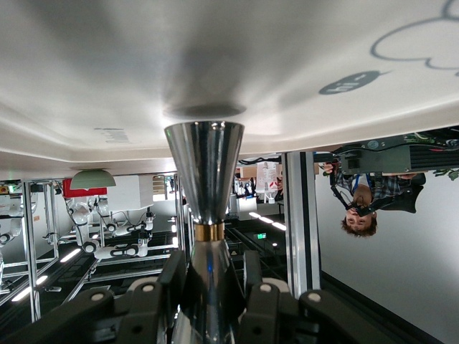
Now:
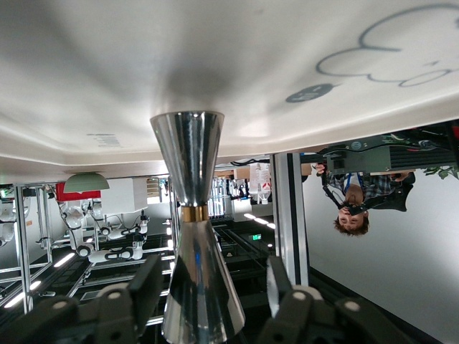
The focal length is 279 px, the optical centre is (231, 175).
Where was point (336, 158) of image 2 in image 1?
[351, 158]
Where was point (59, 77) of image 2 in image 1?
[63, 56]
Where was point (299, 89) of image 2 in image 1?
[339, 77]
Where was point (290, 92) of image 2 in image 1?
[327, 81]
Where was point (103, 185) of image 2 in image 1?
[110, 182]
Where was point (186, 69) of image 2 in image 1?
[217, 46]
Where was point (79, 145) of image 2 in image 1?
[85, 140]
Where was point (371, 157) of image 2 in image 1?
[390, 157]
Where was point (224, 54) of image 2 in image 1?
[267, 26]
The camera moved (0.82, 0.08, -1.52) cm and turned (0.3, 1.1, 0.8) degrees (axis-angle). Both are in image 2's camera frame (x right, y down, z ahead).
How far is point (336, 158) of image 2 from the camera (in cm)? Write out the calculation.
In image 1: (351, 158)
Lens distortion: small
With the camera's turn undone = (351, 158) rotated by (-0.3, -1.1, -0.8) degrees = (344, 158)
Disparity in x = 344 − 336 = 8 px, too small to triangulate
Depth ≈ 47.2 cm
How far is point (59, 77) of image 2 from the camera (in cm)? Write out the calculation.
In image 1: (63, 56)
Lens distortion: small
With the camera's turn undone = (63, 56) rotated by (-0.3, -1.1, -0.8) degrees = (54, 59)
Disparity in y = 59 − 77 = -18 px
Pixels from centre = 59 − 175 = -116 px
Depth = (focal length × move down − pixels from centre × move ahead) / disparity = (279 × 0.08 − (-116) × (-1.52)) / (-18) = (22.32 − 176.32) / (-18) = -154 / (-18) = 8.6 cm
